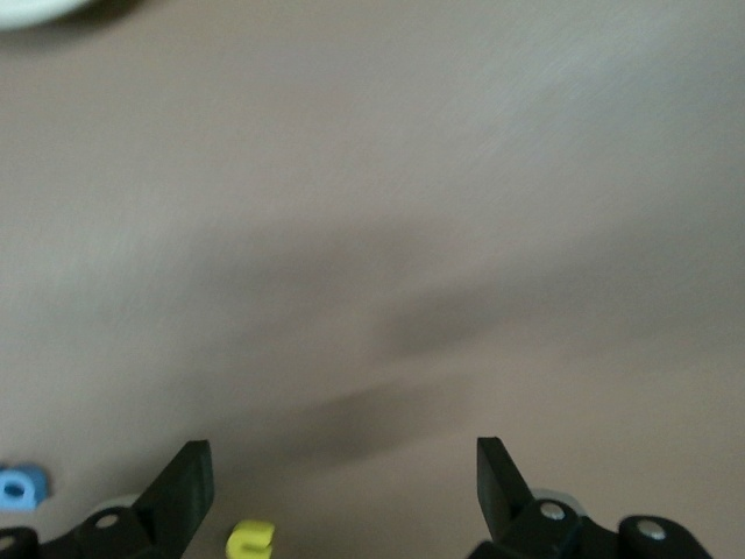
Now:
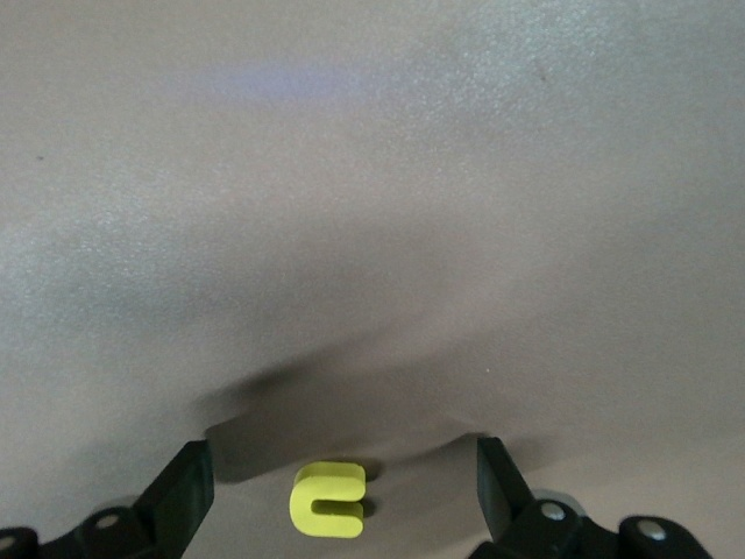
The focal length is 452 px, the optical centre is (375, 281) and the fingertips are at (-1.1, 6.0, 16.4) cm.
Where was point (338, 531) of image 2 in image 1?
out of view
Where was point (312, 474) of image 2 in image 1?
[241, 528]
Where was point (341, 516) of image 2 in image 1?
[256, 555]
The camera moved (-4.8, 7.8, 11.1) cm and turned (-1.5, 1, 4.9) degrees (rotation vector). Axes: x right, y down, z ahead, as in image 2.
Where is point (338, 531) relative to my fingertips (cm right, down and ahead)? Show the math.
In image 1: out of view, so can't triangulate
Depth by eye ≈ 14.5 cm
Right of the camera = (x - centre x) · depth / focal length = (338 - 375) · 14.5 / 452 = -1.2 cm
Down from the camera = (y - centre y) · depth / focal length = (531 - 281) · 14.5 / 452 = 8.0 cm
Offset = (right, down, depth) - fingertips = (-1.2, 8.0, 14.5) - (-1.1, 6.0, 16.4) = (-0.1, 2.0, -1.9) cm
Would closing now pinch that exact spot? no
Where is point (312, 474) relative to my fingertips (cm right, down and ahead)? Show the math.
In image 1: (241, 528)
Lens distortion: small
Corrected for the turn = (241, 528) rotated by (1.5, -1, -4.9) degrees = (255, 525)
Parallax in x = 255 - 312 = -57 px
Pixels from centre = 255 - 375 = -120 px
Depth = (focal length · move right - pixels from centre · move ahead) / parallax = (452 · (-4.8) - (-120) · 11.1) / (-57) = (-2169.6 - (-1332)) / (-57) = -837.6 / (-57) = 14.7 cm
Right of the camera = (x - centre x) · depth / focal length = (312 - 375) · 14.7 / 452 = -2.0 cm
Down from the camera = (y - centre y) · depth / focal length = (474 - 281) · 14.7 / 452 = 6.3 cm
Offset = (right, down, depth) - fingertips = (-2.0, 6.3, 14.7) - (-1.1, 6.0, 16.4) = (-0.9, 0.3, -1.7) cm
Would closing now pinch that exact spot? yes
